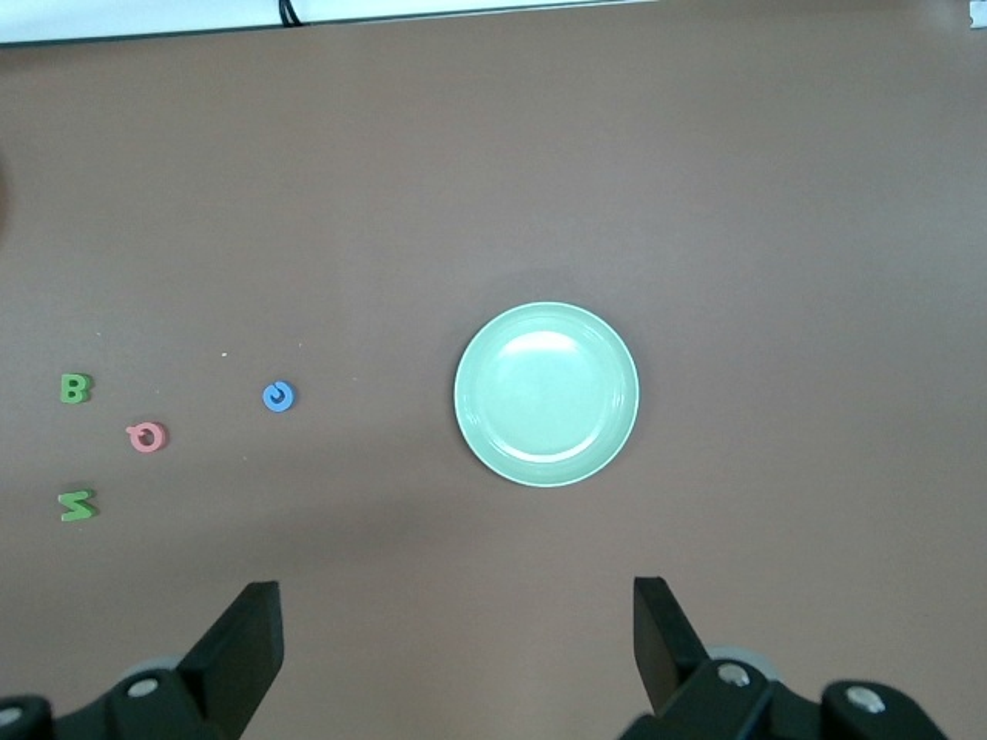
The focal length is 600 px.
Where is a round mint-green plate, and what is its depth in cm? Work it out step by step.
Pixel: (546, 392)
Edges: (454, 394), (639, 394)
Apparent size = 639 - 454 = 185 px
Actual size ~ 19.9 cm
Distance from the camera = focal length * actual size / apparent size = 600 * 19.9 / 185 = 64.5 cm
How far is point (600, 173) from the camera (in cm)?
65.2
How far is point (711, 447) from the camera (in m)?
0.669
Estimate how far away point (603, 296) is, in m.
0.658
